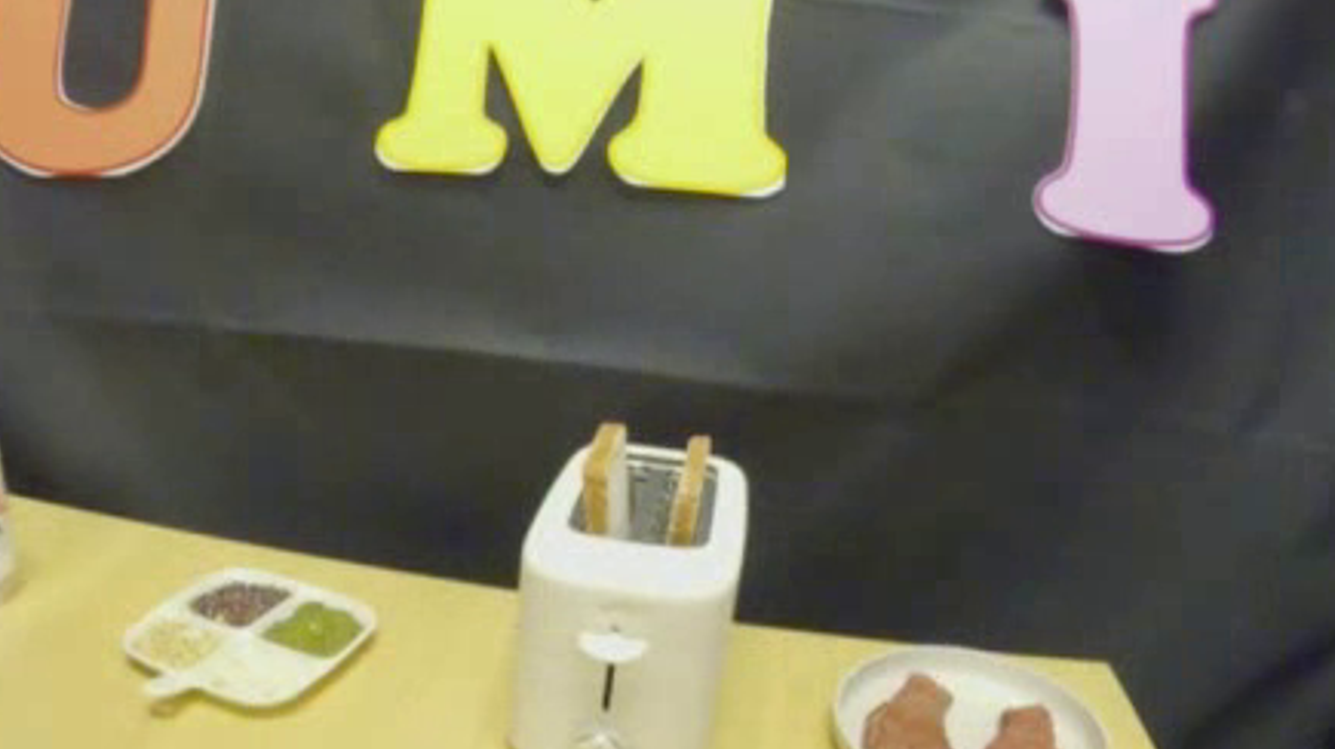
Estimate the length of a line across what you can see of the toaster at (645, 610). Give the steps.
Physical size ~ 11.9 cm
Opposite edges: (520, 597), (731, 619)
Size in the image = sqrt((731 - 520)**2 + (619 - 597)**2) = 212 px
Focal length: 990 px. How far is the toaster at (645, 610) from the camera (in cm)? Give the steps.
Depth = focal length * physical size / size in the image = 990 * 11.9 / 212 = 55.6 cm
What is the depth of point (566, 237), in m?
0.844
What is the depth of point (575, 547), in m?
0.563
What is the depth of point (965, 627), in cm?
87.7
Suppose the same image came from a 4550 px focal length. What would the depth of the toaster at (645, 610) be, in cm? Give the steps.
Depth = focal length * physical size / size in the image = 4550 * 11.9 / 212 = 255.4 cm
